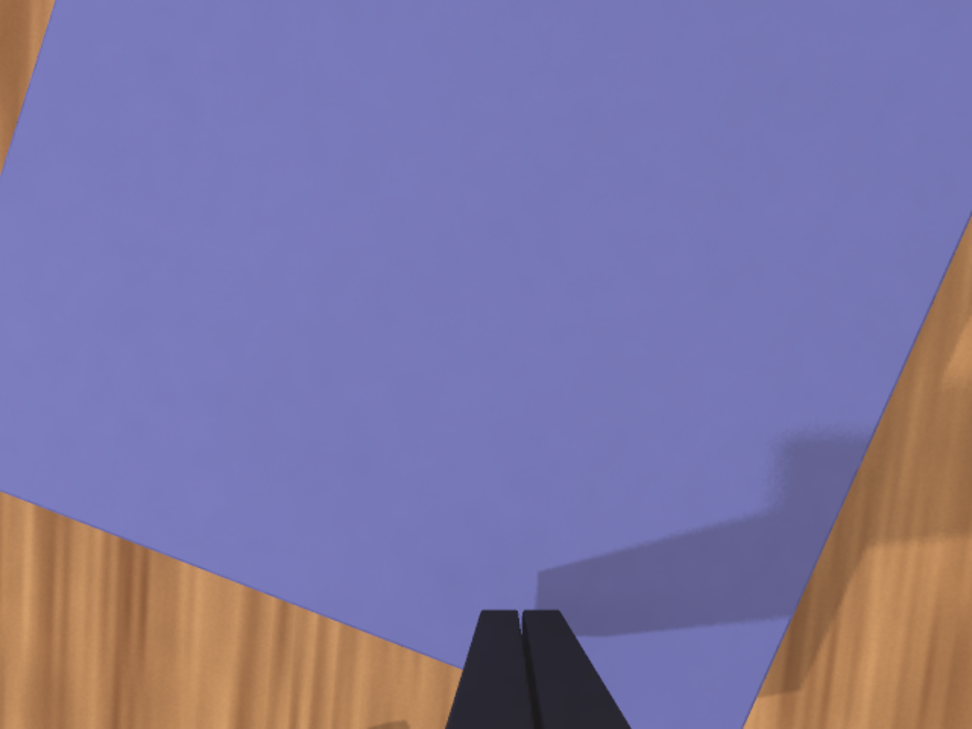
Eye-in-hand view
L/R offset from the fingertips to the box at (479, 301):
0.7 cm to the left
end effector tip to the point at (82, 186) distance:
11.4 cm
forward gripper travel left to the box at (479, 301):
1.4 cm
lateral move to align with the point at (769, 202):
4.5 cm to the right
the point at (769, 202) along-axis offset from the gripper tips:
1.2 cm
